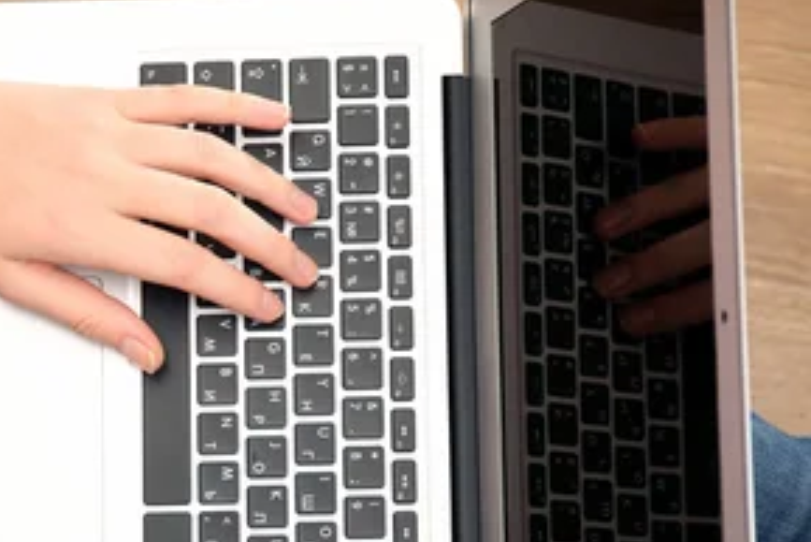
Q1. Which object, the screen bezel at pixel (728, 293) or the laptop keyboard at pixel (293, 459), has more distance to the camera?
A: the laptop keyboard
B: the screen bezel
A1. A

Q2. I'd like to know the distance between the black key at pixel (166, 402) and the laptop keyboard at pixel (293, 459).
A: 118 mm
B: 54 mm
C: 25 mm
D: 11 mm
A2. B

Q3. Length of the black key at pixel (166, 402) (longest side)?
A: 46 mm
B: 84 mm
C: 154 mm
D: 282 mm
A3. B

